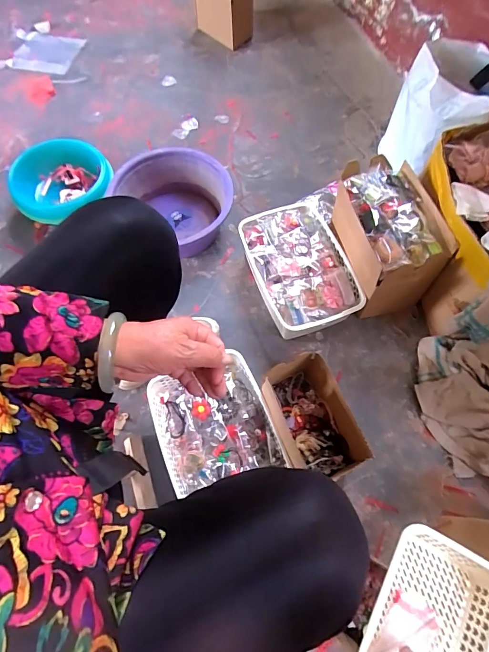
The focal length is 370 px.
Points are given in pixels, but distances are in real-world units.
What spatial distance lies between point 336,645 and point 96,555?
1.897 feet

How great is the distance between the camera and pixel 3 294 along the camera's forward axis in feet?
1.069

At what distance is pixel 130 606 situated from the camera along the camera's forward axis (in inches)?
11.72

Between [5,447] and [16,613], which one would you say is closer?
[16,613]

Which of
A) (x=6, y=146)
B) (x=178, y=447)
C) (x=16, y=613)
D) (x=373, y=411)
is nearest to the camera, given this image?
(x=16, y=613)

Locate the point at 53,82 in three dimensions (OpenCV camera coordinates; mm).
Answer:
(-649, -827, 1262)

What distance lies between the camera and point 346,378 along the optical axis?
0.804m

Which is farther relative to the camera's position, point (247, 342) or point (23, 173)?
point (23, 173)

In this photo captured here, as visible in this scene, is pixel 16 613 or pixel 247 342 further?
pixel 247 342

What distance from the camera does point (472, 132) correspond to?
0.721 metres

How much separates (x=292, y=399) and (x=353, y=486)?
0.209 meters

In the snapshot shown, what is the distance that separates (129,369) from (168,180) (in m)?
0.764

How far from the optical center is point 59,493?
0.230m

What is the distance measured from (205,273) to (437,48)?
0.738 meters

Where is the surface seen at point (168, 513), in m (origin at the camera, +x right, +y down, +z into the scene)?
(-0.076, 0.185, 0.368)

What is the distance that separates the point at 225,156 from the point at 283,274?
504 mm

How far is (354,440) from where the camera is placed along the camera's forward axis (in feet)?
1.994

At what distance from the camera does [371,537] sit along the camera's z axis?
27.14 inches

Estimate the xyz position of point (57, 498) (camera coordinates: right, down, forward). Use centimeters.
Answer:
(-11.5, 10.7, 22.9)

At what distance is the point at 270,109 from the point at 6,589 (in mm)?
1236

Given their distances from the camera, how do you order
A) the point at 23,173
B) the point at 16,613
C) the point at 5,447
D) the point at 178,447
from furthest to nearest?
the point at 23,173 > the point at 178,447 > the point at 5,447 > the point at 16,613

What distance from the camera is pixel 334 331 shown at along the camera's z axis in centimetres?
84.1

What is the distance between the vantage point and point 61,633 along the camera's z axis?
0.187 metres
